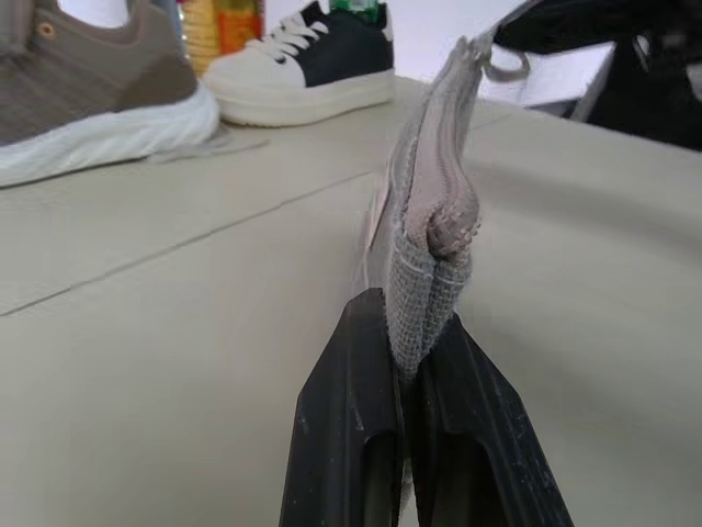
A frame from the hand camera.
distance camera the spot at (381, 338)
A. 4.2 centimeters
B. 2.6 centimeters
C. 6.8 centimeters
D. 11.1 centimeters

C.

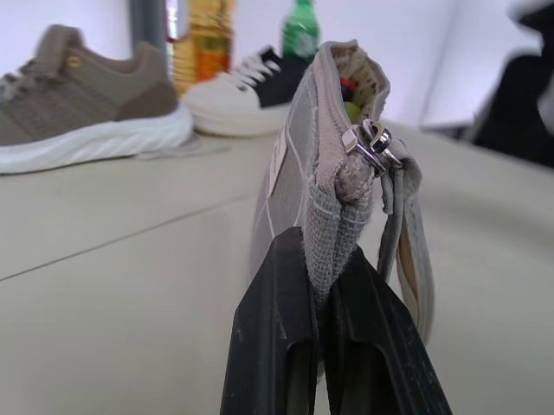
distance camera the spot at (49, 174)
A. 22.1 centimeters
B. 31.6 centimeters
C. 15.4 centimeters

B.

